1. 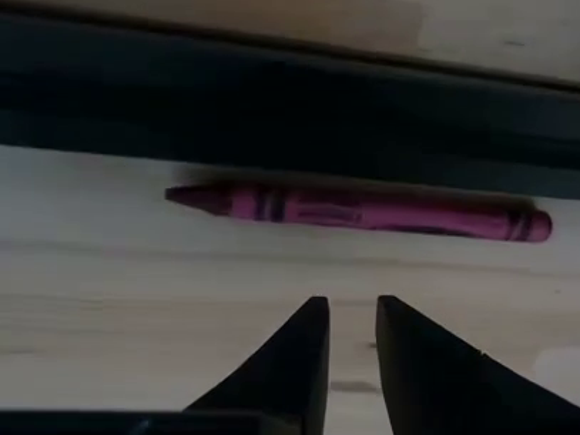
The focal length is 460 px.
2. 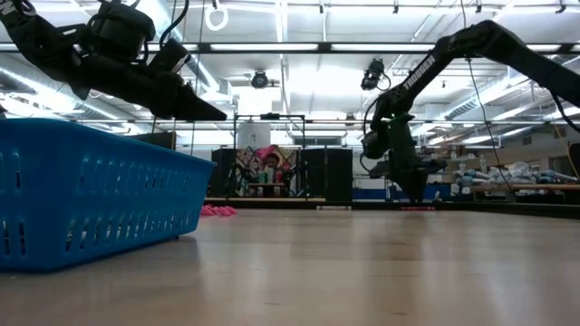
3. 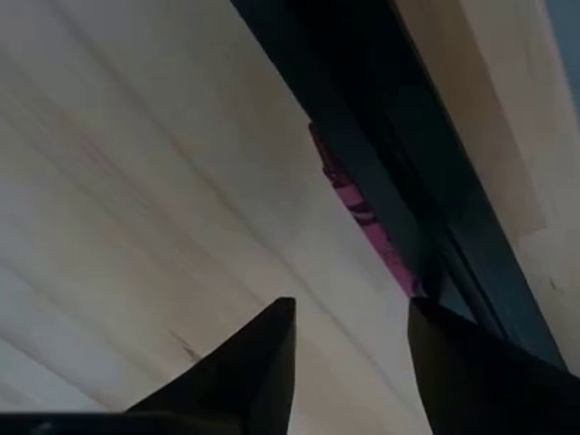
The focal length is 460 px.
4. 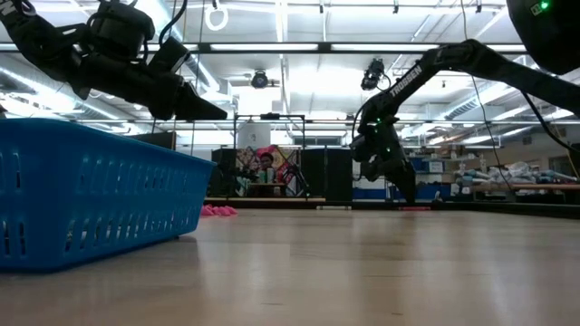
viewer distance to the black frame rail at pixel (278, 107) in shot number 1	8.8 centimetres
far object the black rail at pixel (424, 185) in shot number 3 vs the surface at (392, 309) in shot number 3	the surface at (392, 309) in shot number 3
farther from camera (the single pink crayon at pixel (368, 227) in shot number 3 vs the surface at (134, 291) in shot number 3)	the surface at (134, 291) in shot number 3
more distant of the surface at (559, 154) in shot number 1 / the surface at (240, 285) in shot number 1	the surface at (240, 285) in shot number 1
